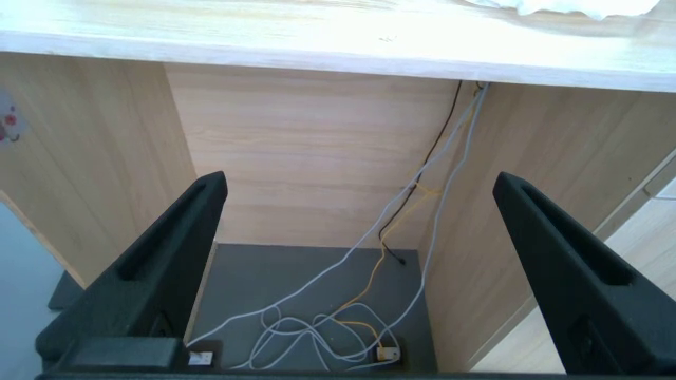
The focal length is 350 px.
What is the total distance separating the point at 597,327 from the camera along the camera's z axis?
0.082m

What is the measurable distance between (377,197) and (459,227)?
28.3 cm

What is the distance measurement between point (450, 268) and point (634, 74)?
2.600ft

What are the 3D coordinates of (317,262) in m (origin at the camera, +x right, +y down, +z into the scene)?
(-0.078, 0.242, 1.268)

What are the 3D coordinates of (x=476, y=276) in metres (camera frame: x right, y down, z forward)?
(0.328, 0.194, 0.845)

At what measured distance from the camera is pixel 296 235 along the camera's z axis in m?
1.274

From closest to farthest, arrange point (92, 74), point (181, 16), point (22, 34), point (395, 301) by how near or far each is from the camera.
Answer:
1. point (22, 34)
2. point (181, 16)
3. point (92, 74)
4. point (395, 301)

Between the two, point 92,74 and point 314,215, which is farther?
point 314,215

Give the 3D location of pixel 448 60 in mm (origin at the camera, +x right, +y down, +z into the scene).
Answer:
(82, -100, 265)

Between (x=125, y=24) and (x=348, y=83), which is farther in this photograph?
(x=348, y=83)

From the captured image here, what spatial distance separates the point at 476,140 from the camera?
0.870 m

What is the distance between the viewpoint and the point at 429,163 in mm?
1013

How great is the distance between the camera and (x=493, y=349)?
2.507 feet

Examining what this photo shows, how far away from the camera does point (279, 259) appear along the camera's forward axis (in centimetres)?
126.8

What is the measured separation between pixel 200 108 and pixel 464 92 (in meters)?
0.659

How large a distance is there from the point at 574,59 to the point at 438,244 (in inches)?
34.09

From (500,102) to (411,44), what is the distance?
1.850ft

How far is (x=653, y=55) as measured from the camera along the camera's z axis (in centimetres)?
30.8

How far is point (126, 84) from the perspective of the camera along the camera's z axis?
690 mm

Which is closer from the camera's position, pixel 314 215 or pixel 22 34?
pixel 22 34

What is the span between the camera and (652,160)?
0.416 meters

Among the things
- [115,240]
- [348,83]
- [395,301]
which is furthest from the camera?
[395,301]

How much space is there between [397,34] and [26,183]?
1.692 ft
